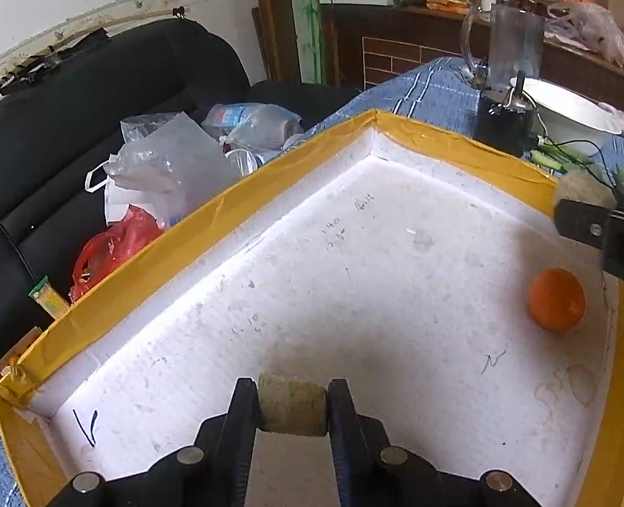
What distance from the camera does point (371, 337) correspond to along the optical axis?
0.156 meters

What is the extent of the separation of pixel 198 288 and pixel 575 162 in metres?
0.330

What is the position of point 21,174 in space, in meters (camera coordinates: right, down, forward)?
(-0.583, -0.185, 0.527)

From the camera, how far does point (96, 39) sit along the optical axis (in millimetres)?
666

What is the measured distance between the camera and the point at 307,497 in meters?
0.106

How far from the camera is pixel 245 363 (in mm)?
147

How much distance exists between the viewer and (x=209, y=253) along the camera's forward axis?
175mm

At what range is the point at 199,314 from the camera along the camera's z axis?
0.165 metres

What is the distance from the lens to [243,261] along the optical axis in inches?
7.47

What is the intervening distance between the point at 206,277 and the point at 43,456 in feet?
0.398

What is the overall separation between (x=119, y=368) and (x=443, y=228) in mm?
197

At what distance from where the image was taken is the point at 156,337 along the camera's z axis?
0.508 feet

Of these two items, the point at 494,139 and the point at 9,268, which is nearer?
the point at 494,139

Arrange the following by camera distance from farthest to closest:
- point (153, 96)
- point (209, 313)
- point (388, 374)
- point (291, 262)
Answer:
point (153, 96), point (291, 262), point (209, 313), point (388, 374)

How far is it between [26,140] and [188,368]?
723 mm

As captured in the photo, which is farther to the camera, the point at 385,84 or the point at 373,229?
the point at 385,84

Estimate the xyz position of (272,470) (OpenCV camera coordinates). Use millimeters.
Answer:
(-14, 81, 114)

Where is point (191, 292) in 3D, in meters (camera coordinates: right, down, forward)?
(-0.062, 0.019, 0.173)

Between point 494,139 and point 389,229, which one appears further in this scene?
point 494,139

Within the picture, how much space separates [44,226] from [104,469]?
2.192ft

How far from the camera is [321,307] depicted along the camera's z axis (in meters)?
0.168

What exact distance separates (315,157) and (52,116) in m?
0.700

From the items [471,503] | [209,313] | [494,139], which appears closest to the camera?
[471,503]
